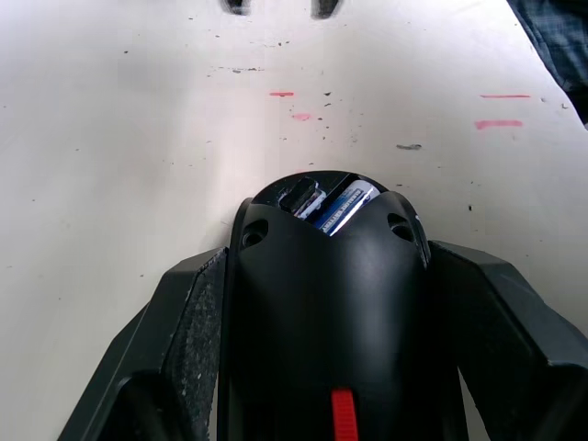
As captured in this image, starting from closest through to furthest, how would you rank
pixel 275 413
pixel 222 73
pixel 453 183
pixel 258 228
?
1. pixel 275 413
2. pixel 258 228
3. pixel 453 183
4. pixel 222 73

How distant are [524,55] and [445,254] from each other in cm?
15.5

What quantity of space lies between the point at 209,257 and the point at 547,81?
18.0 cm

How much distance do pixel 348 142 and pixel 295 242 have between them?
7.0 cm

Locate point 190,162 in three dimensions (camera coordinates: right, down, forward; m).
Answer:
(-0.042, -0.024, 0.146)

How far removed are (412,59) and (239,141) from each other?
10.1 cm

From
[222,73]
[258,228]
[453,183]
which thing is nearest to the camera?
[258,228]

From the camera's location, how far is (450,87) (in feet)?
0.551

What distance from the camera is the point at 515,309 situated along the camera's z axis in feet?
0.201

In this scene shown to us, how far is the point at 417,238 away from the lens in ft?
0.323

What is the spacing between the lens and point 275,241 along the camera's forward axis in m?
0.096

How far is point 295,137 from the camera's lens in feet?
0.499

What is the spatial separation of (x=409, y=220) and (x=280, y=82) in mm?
107

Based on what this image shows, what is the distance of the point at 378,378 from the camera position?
7.4 cm

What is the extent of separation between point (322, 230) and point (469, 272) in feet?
0.121

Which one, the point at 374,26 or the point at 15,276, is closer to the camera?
the point at 15,276

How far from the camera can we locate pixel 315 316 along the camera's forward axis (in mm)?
80

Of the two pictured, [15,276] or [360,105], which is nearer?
[15,276]

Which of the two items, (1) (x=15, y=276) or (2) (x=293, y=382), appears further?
(1) (x=15, y=276)

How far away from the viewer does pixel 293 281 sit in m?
0.086

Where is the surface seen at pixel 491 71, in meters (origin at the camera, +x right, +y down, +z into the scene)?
(0.095, -0.074, 0.175)

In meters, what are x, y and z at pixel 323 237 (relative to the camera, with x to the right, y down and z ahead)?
(0.007, 0.004, 0.093)

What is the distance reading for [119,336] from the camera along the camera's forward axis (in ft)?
0.205
